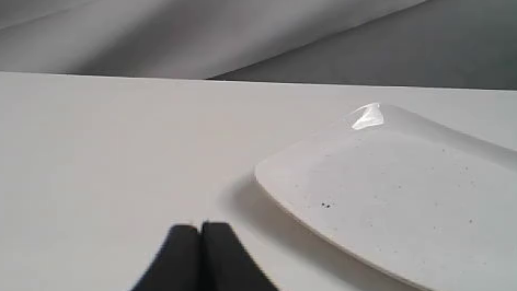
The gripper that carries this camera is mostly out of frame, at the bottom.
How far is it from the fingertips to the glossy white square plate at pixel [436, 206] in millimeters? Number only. 369
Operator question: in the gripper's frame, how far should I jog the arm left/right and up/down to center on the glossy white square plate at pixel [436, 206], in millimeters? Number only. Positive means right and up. 191, -130
